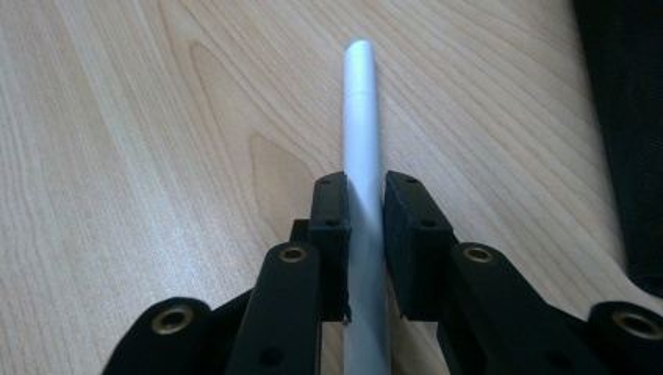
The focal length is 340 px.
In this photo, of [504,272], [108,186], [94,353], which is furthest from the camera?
[108,186]

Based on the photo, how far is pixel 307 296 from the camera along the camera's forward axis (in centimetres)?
6.1

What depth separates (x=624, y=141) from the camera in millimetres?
107

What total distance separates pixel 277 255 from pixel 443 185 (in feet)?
0.23

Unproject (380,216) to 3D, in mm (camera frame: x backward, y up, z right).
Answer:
(-96, -8, 14)

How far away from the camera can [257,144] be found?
12.7 cm

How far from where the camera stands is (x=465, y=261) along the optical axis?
0.227ft

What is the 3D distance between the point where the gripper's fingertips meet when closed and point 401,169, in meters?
0.02

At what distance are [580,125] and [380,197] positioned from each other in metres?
0.09

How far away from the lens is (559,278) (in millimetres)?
104

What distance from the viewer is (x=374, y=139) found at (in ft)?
0.36

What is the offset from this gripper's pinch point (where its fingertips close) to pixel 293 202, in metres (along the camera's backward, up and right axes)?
(-0.005, 0.001, -0.022)

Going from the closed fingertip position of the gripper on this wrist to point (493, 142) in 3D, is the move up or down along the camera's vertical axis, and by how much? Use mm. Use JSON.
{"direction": "up", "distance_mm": 23}

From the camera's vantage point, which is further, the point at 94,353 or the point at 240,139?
the point at 240,139

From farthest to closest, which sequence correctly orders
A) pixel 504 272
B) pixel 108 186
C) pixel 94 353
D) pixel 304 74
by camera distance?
pixel 304 74 > pixel 108 186 > pixel 94 353 > pixel 504 272

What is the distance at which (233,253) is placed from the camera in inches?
4.32

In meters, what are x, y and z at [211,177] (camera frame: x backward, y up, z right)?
(-0.122, 0.003, -0.043)

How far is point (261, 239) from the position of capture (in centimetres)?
11.1

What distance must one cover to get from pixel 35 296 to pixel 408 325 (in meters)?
0.11

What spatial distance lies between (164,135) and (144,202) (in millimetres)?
28

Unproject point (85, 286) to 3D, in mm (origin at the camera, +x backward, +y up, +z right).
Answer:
(-106, -31, -77)

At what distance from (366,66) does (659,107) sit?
0.294ft

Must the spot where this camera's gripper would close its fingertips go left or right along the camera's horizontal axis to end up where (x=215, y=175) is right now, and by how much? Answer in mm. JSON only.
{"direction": "left", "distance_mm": 50}

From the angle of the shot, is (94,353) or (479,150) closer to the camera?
(94,353)

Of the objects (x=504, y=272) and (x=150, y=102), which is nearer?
(x=504, y=272)

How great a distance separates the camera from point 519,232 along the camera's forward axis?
110mm

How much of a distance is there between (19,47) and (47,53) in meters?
0.01
